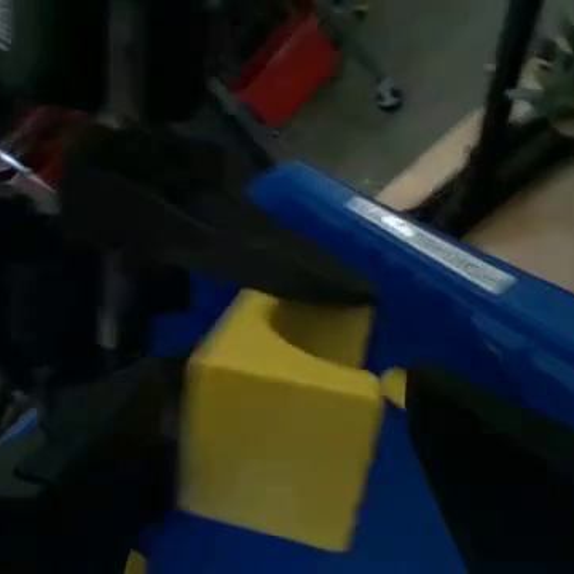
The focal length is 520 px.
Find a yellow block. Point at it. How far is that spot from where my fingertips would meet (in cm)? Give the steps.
Where the fingertips would meet: pixel (292, 381), depth ≈ 11.0 cm
Yellow block: pixel (281, 397), depth ≈ 10.2 cm
Forward = object depth − fingertip depth = 10.2 − 11.0 = -0.8 cm
Right of the fingertips ≈ -0.3 cm
Down from the fingertips ≈ 0.2 cm
Straight-line distance = √(forward² + right² + down²) = √((-0.8)² + (-0.3)² + 0.2²) = 0.9 cm
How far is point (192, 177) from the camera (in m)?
0.150
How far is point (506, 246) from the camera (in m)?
0.486
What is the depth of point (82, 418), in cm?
7.5
